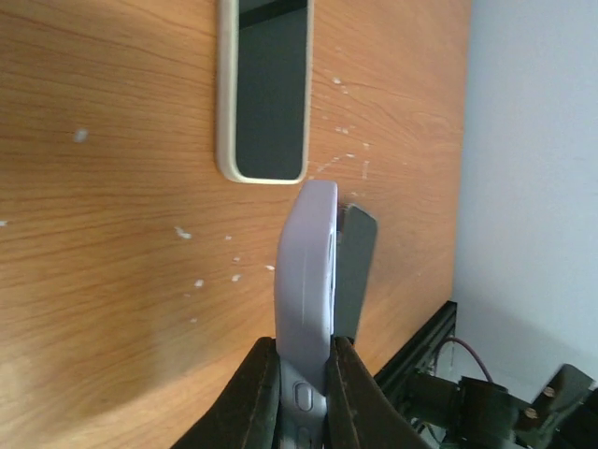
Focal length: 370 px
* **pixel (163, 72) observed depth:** 0.179 meters
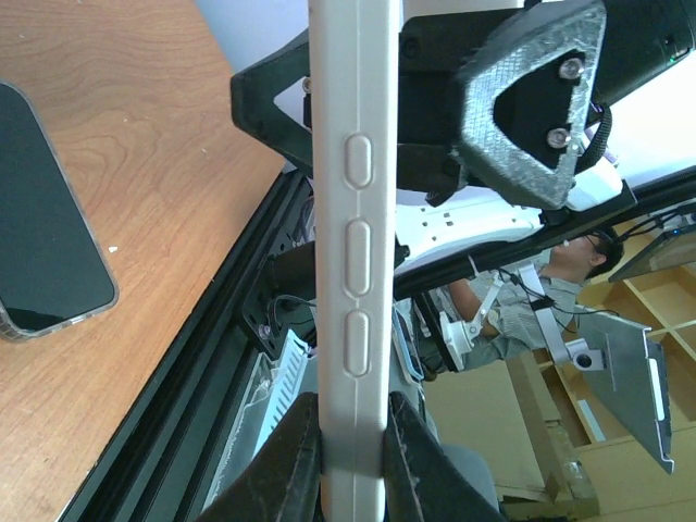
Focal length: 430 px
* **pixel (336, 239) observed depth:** 0.062 meters
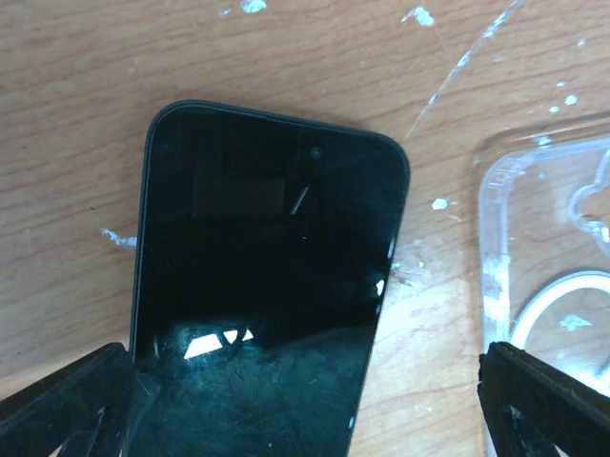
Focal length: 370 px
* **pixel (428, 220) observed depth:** 0.121 meters
